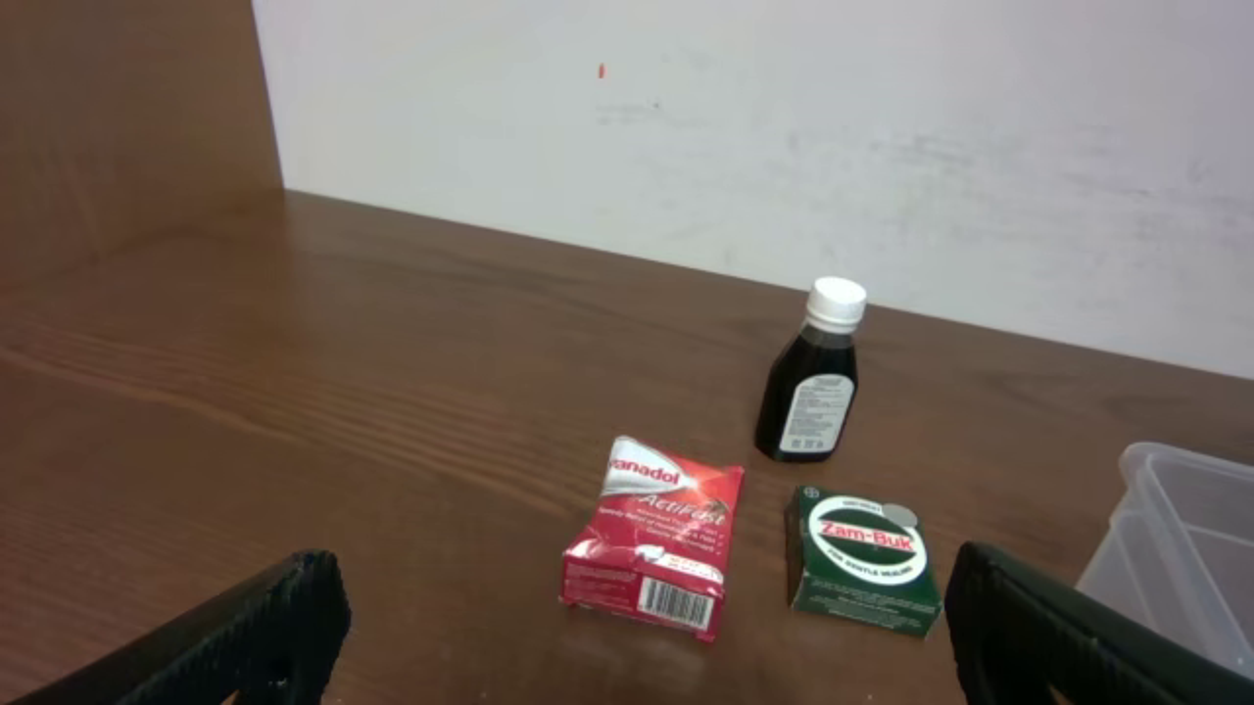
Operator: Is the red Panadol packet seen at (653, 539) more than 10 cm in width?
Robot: No
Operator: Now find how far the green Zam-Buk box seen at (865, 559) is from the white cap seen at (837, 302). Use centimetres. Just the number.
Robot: 12.8
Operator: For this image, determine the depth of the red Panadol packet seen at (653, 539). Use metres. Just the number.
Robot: 0.274
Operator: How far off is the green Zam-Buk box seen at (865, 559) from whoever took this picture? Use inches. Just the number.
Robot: 11.5
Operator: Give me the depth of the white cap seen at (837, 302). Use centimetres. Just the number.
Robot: 33.3
